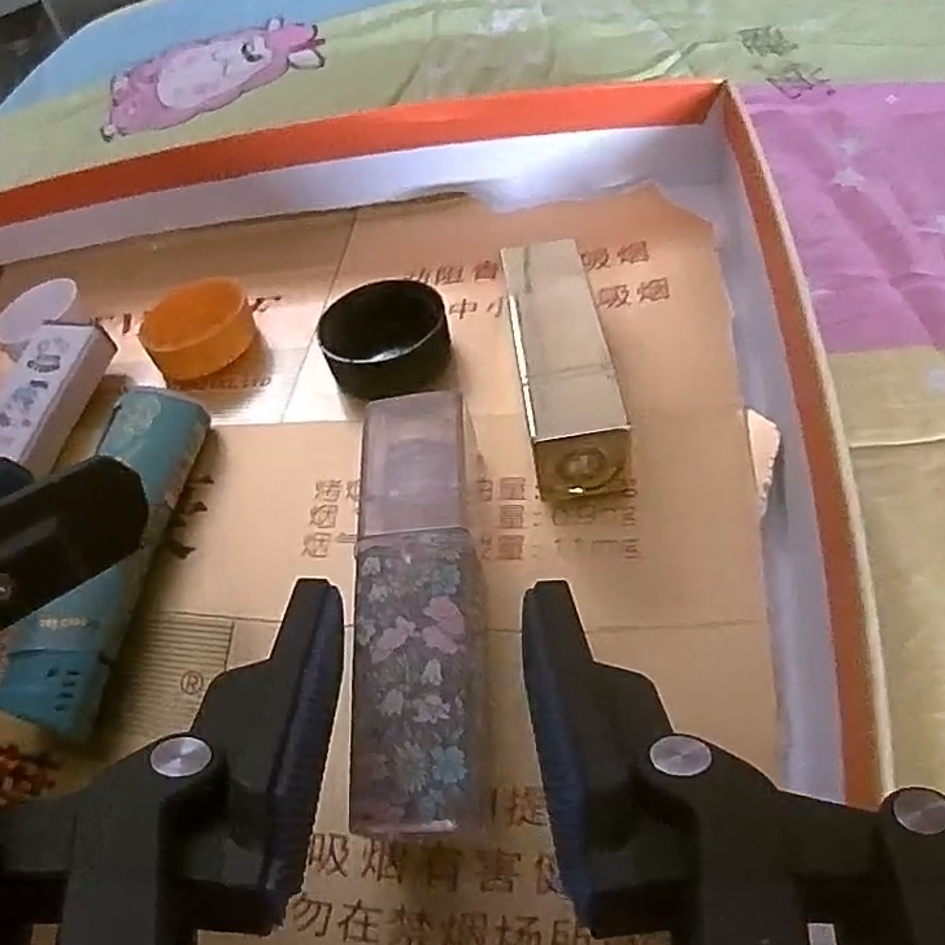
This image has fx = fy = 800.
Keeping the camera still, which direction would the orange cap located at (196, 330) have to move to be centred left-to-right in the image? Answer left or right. right
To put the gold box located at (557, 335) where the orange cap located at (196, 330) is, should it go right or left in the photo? left
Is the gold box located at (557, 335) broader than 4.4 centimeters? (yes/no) no
